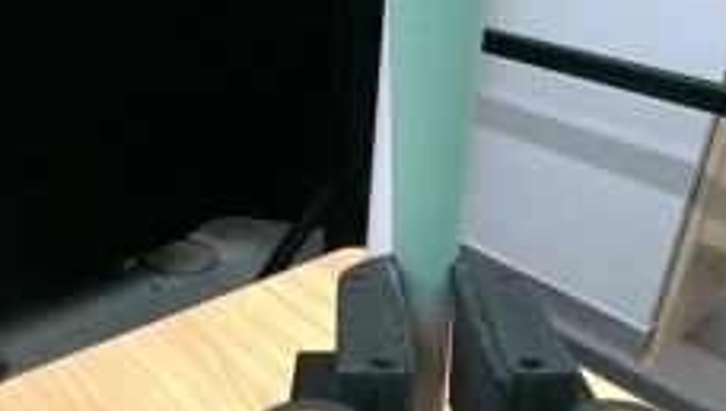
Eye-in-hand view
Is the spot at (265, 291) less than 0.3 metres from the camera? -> Nope.
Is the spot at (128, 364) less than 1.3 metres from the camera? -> Yep.
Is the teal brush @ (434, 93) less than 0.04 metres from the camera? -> Nope.
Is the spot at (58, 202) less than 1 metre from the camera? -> Nope.
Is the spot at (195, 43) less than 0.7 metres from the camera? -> Nope.
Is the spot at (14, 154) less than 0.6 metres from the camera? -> Nope.
